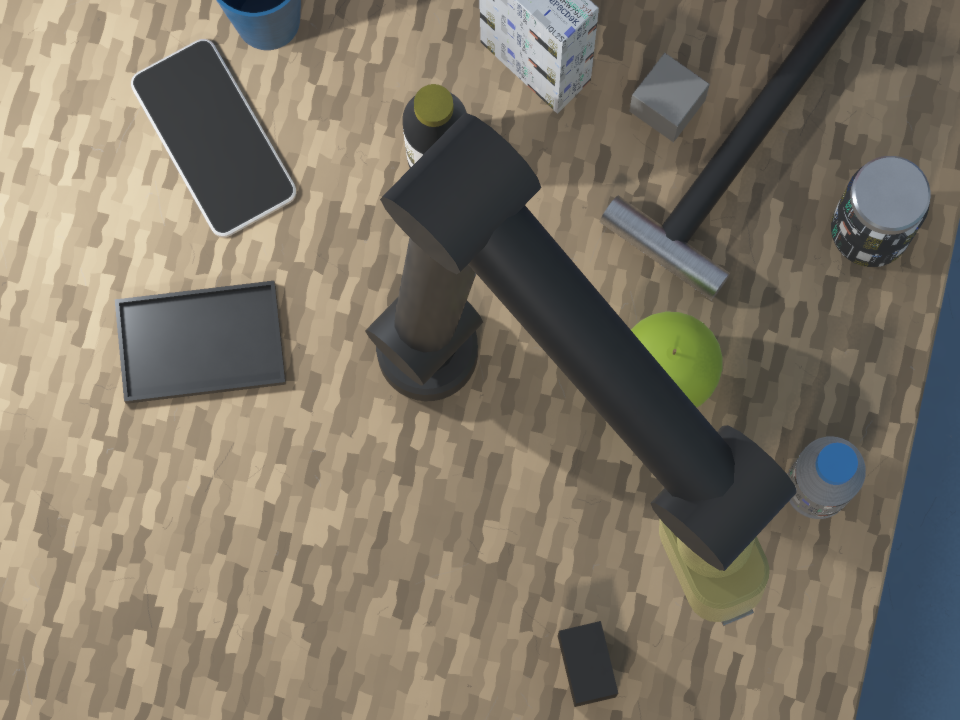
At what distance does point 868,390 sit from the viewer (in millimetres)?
1938

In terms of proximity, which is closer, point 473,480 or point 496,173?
point 496,173

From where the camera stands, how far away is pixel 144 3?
79.17 inches

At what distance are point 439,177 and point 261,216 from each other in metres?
0.652

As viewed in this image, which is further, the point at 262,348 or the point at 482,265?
the point at 262,348

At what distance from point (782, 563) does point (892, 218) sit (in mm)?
285

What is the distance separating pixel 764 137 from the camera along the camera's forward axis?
196.7 centimetres

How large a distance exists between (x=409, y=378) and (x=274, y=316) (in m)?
0.125

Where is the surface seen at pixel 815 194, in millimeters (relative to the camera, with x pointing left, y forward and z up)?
(-273, 1972, 135)

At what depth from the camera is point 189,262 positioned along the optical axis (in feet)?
6.447

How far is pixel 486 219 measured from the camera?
4.392ft

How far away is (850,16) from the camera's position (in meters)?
1.982

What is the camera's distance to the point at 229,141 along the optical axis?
1.977 metres

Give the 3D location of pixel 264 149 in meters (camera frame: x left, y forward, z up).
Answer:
(0.176, 1.975, 0.172)

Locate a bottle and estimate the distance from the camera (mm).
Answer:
[826,477], 1806 mm

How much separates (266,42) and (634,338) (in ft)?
2.155

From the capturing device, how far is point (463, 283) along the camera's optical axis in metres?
1.540

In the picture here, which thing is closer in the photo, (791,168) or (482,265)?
(482,265)

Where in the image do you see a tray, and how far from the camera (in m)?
[200,342], 1.948 m
